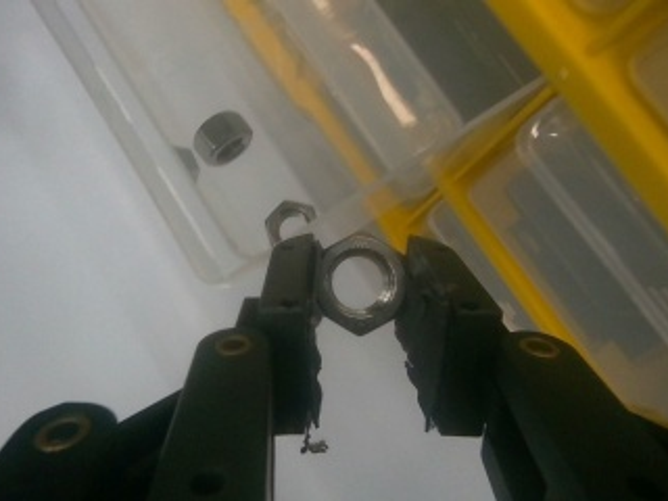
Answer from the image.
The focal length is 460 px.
Operator: Can you tell if the point at (92,224) is more than 20 cm away from the camera? (Y/N)
Robot: Y
Operator: What's the camera's distance to the point at (558,126)?
Robot: approximately 11.9 cm
Operator: Not the pixel distance, the real one: how far is the point at (531,126) from the point at (558,126)?
Robot: approximately 0.7 cm
Operator: What's the range from the camera to the point at (282,470)?
Robot: approximately 29.1 cm
Operator: Could you tell me how far apart the point at (92,224) and the point at (639,280) really are?
Robot: approximately 30.9 cm
Operator: I want to know how far the point at (606,245) is from the camera.
Robot: approximately 12.3 cm
Operator: What is the Euclidean distance between the point at (282,470) and the point at (606,245)?
Robot: approximately 24.5 cm
